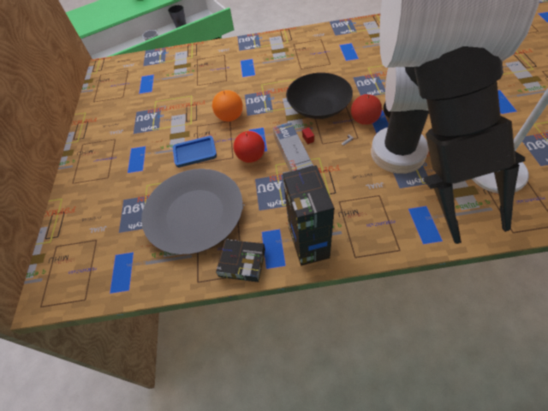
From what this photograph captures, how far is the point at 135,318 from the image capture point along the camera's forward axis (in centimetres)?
122.0

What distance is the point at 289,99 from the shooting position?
36.42 inches

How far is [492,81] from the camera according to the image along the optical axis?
1.023 feet

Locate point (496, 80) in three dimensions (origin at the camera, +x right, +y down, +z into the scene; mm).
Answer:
(199, -112, 313)

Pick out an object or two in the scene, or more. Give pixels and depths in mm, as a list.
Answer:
- box (309,214): 546 mm
- bowl (319,95): 970 mm
- tray (194,151): 894 mm

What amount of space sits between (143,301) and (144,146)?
43.0 centimetres

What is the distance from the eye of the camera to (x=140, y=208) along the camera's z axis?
31.95 inches

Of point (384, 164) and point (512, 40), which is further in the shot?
point (384, 164)

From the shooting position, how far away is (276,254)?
0.713 metres

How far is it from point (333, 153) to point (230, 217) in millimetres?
297

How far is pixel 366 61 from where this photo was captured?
104.6cm

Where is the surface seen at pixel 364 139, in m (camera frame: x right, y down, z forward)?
(0.224, -0.162, 0.868)

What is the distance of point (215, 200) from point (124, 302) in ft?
0.919

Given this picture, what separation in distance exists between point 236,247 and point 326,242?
7.17 inches

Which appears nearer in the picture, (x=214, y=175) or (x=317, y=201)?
(x=317, y=201)

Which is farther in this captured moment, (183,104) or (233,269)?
(183,104)

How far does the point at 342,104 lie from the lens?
0.926m

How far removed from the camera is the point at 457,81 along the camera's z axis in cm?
31.2
